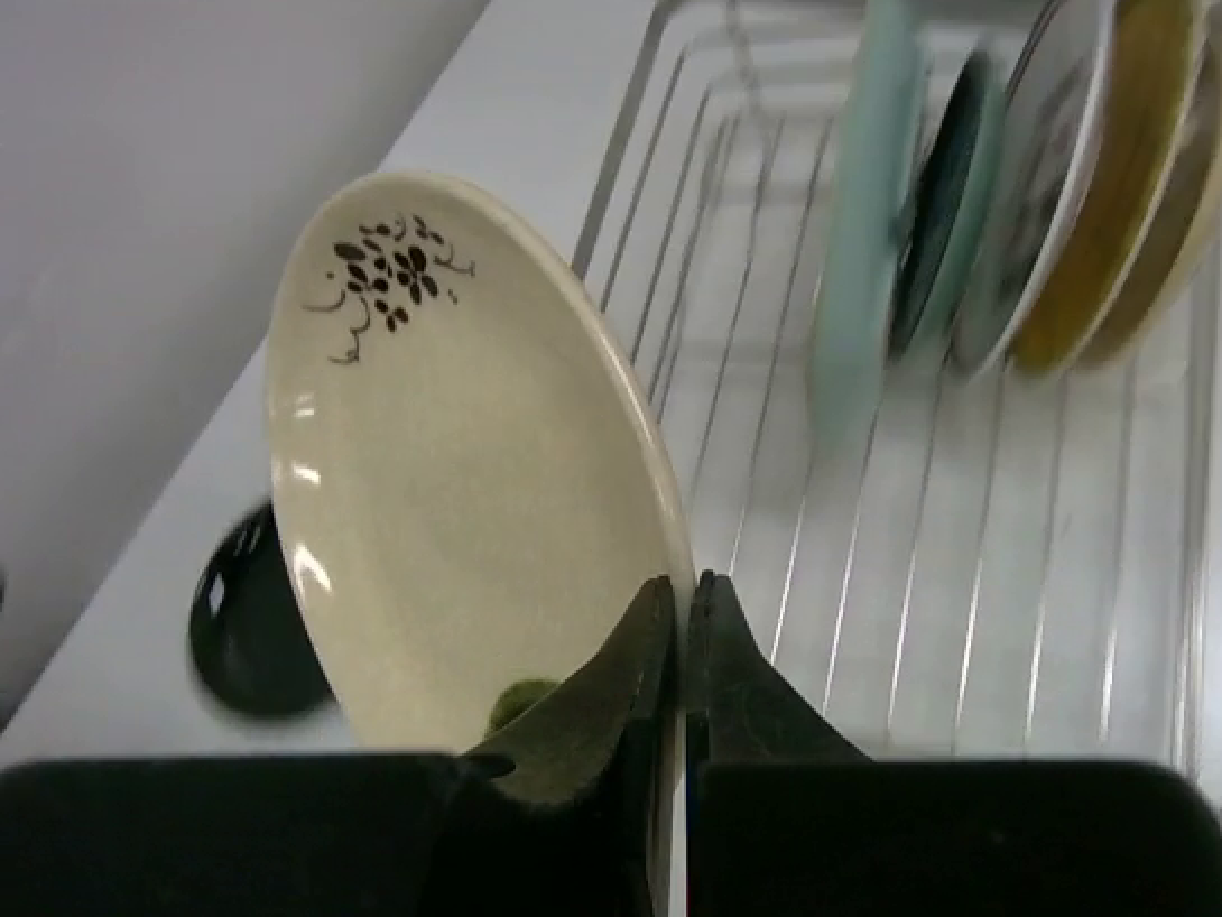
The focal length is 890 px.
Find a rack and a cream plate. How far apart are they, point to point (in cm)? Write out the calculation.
Rack: pixel (1028, 572), depth ≈ 43.0 cm
Cream plate: pixel (476, 489), depth ≈ 19.2 cm
Difference in the image plane ≈ 20.6 cm
Depth difference = 43.0 − 19.2 = 23.8 cm
Distance = √(difference in the image plane² + depth difference²) = √(20.6² + 23.8²) = 31.5 cm
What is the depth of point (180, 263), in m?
0.620
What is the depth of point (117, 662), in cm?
57.5
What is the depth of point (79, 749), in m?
0.558
